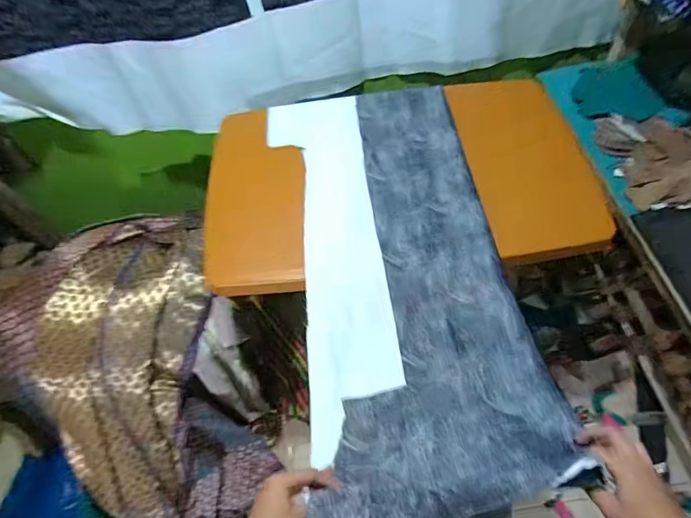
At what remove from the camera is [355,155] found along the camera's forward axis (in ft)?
2.93

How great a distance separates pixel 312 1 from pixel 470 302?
0.81m

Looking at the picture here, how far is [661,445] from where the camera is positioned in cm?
112.0

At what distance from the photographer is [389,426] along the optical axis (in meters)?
0.52

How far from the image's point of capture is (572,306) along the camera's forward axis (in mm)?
1362

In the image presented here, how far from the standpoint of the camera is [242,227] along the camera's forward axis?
31.96 inches

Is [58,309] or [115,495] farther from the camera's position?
[115,495]

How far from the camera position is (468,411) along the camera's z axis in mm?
512

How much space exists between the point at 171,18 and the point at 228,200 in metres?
0.46

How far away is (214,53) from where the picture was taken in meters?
1.06

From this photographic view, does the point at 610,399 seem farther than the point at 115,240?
Yes

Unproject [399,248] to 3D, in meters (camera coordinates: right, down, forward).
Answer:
(0.099, -0.017, 0.737)

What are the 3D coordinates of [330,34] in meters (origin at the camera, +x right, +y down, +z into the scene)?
(-0.031, -0.549, 1.078)

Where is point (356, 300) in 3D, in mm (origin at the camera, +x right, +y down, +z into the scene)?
(20, 69, 677)

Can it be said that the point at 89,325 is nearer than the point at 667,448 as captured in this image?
Yes

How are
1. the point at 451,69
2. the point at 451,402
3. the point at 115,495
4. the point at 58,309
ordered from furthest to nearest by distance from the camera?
the point at 451,69 > the point at 115,495 > the point at 58,309 > the point at 451,402

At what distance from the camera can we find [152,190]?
138.9 cm

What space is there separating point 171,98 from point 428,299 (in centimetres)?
83.6

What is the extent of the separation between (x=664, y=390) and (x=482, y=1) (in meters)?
1.10

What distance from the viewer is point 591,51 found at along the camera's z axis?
1.18 m

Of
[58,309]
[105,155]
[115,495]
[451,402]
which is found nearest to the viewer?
[451,402]

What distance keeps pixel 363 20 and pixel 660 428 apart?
1386 mm

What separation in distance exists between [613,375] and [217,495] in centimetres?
125.6
